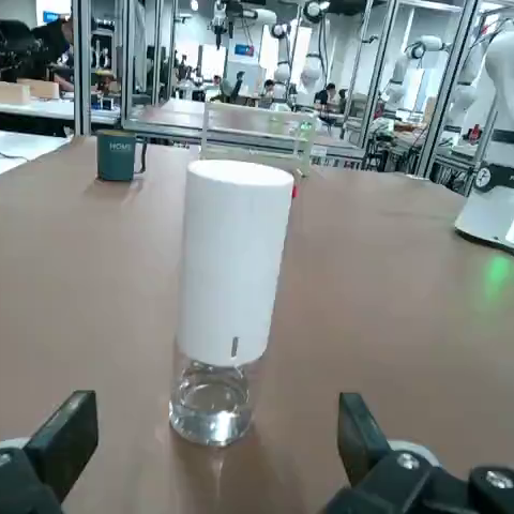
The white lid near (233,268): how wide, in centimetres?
About 5.8 centimetres, judging by the image.
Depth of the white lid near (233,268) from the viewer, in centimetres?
The depth is 23.4 centimetres.
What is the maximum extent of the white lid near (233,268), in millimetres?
125 millimetres.
